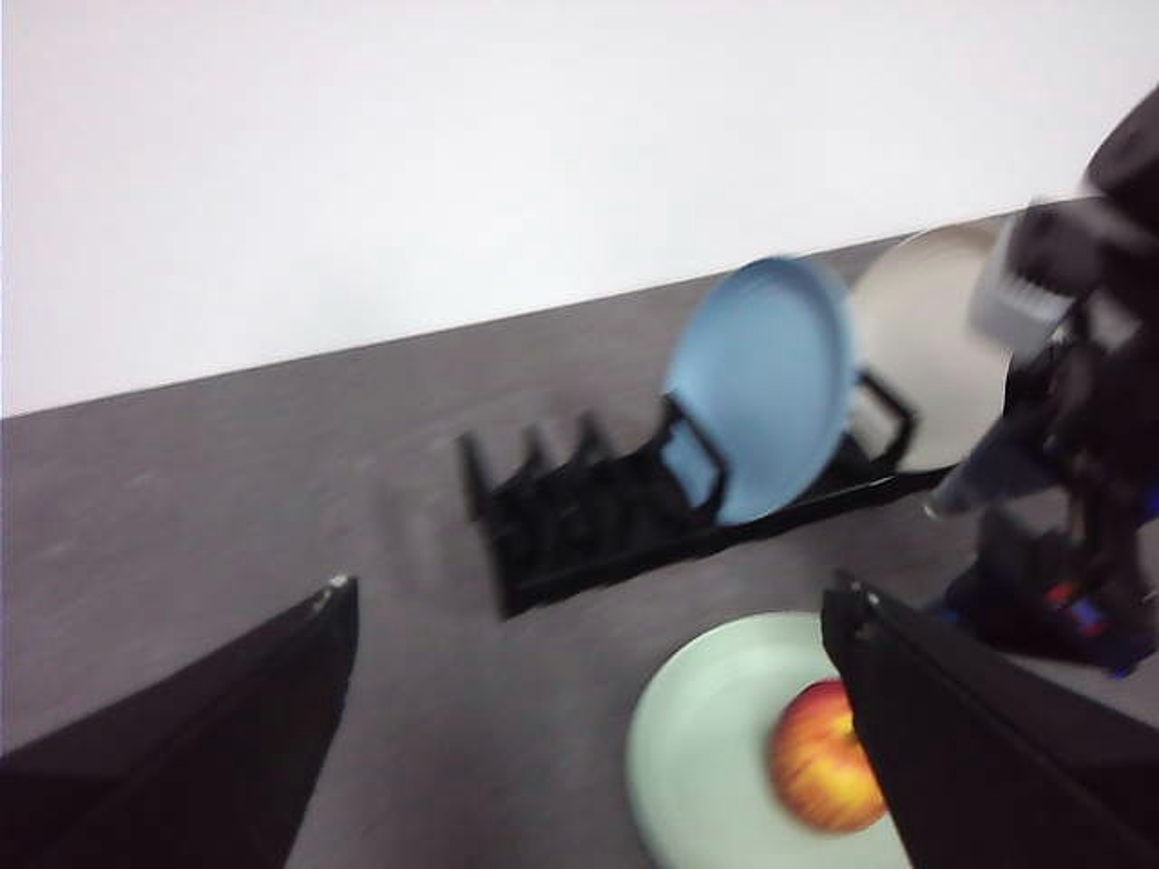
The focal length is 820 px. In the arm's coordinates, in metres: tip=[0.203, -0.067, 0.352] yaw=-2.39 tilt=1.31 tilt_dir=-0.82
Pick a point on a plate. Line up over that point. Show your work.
Plate: pixel (705, 743)
Going straight down, the gripper lands: below the image
Error right in the image: about 0.055 m
Error up in the image: about 0.200 m
Image right, in the arm's axes = (cos(yaw), sin(yaw)) = (cos(-2.39), sin(-2.39)) = (-0.731, -0.683)
Image up, in the arm's axes = (-sin(yaw), cos(yaw)) = (0.683, -0.731)
Move = error right * image right + error up * image up = 0.055 * (-0.731, -0.683) + 0.200 * (0.683, -0.731) = (0.096, -0.184) m
Goal = tip + move = (0.203, -0.067) + (0.096, -0.184) = (0.299, -0.251) m
Distance to move = sqrt(0.096^2 + (-0.184)^2) = 0.208 m
Lined up to begin with (within 0.02 m)? 0.208 >= 0.02, so no
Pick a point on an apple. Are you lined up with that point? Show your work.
Apple: pixel (830, 757)
Going straight down, the gripper lands: below the image
Error right in the image: about 0.115 m
Error up in the image: about 0.162 m
Image right, in the arm's axes = (cos(yaw), sin(yaw)) = (cos(-2.39), sin(-2.39)) = (-0.731, -0.683)
Image up, in the arm's axes = (-sin(yaw), cos(yaw)) = (0.683, -0.731)
Move = error right * image right + error up * image up = 0.115 * (-0.731, -0.683) + 0.162 * (0.683, -0.731) = (0.027, -0.197) m
Goal = tip + move = (0.203, -0.067) + (0.027, -0.197) = (0.230, -0.264) m
Distance to move = sqrt(0.027^2 + (-0.197)^2) = 0.199 m
Lined up (within 0.02 m)? 0.199 >= 0.02, so no
